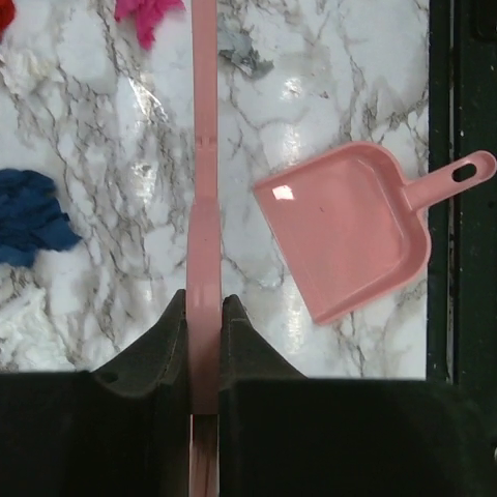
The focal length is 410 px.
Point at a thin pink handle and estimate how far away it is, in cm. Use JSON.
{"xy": [438, 185], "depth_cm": 36.4}
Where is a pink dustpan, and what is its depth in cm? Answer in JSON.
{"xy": [344, 211], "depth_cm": 38.5}
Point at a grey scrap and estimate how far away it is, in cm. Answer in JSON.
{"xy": [233, 44], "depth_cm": 36.3}
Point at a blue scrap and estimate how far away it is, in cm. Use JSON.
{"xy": [22, 220], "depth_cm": 33.2}
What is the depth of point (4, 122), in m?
0.349
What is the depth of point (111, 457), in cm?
5.0
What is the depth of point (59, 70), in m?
0.356
